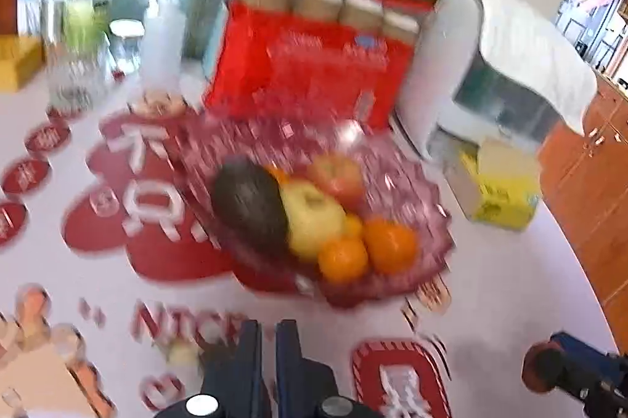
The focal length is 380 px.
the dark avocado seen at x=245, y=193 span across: 5.0 cm.
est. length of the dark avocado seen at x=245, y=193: 7.2 cm.
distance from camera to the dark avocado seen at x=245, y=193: 28.3 cm.
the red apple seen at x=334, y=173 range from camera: 36.5 cm.
